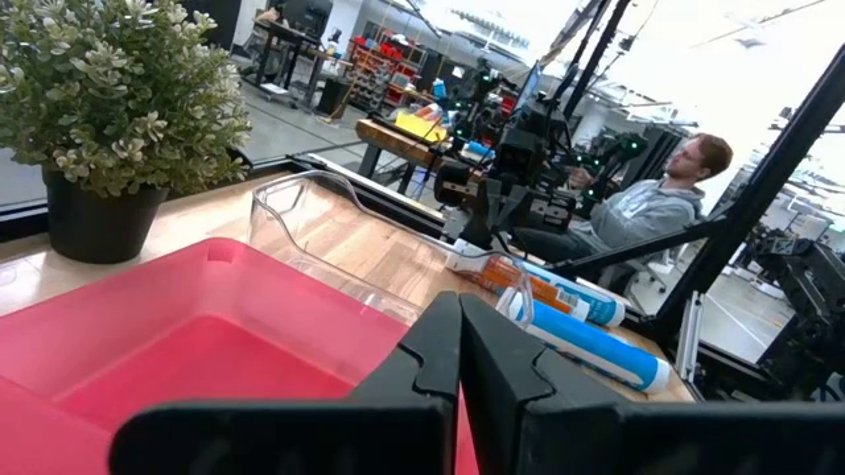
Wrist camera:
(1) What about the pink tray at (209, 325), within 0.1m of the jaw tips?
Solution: no
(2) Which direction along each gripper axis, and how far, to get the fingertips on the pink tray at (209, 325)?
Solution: 0.188m left / 0.128m down / 0.206m forward
